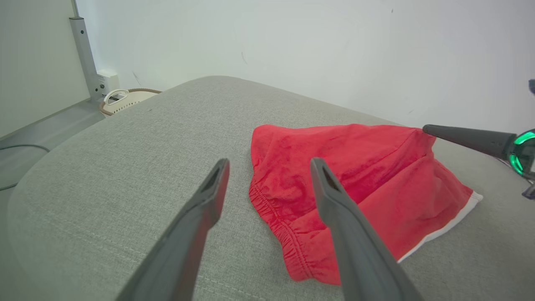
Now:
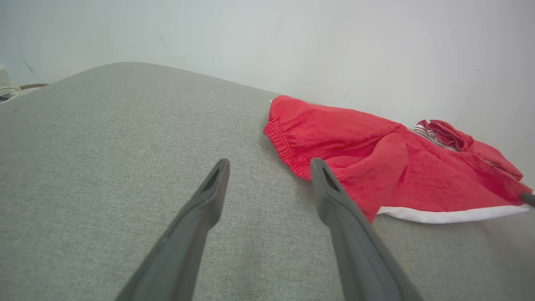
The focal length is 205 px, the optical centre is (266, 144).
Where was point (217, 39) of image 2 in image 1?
[290, 56]
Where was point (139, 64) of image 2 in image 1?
[227, 77]
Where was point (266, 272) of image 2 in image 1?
hidden
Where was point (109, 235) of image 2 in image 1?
[230, 207]
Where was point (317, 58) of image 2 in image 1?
[385, 74]
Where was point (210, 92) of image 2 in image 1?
[288, 104]
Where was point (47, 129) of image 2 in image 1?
[177, 126]
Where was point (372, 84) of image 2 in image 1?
[443, 102]
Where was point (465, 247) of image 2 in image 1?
out of view
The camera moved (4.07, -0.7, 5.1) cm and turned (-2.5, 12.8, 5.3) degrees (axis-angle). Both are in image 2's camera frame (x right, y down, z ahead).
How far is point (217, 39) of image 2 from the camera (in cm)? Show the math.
In image 1: (290, 56)
Lens distortion: small
Corrected for the turn = (290, 56) rotated by (2.5, -12.8, -5.3) degrees = (235, 45)
Shift in x = 235 - 217 = 18 px
Pixels from centre = 235 - 266 = -31 px
Depth = (focal length · move right - pixels from centre · move ahead) / shift = (205 · 4.07 - (-31) · 5.1) / 18 = (834.35 - (-158.1)) / 18 = 992.45 / 18 = 55.1 cm
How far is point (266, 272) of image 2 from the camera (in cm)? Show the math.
In image 1: hidden, so can't triangulate
Estimated depth ≈ 15.3 cm
